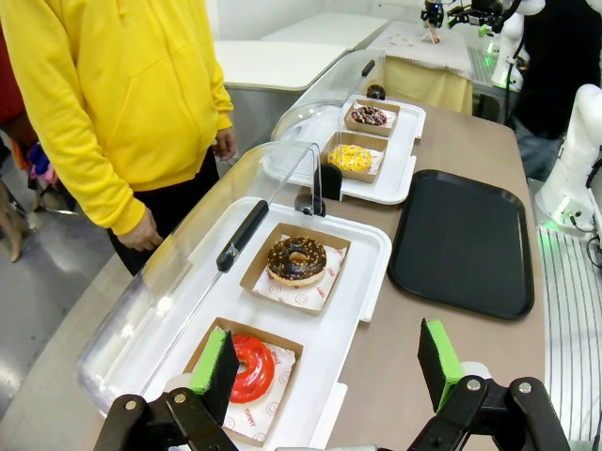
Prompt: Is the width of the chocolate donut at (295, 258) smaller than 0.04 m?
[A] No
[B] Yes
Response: A

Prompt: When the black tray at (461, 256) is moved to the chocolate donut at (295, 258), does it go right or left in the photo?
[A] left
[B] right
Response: A

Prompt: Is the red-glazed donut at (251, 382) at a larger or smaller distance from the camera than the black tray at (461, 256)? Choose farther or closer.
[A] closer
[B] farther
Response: A

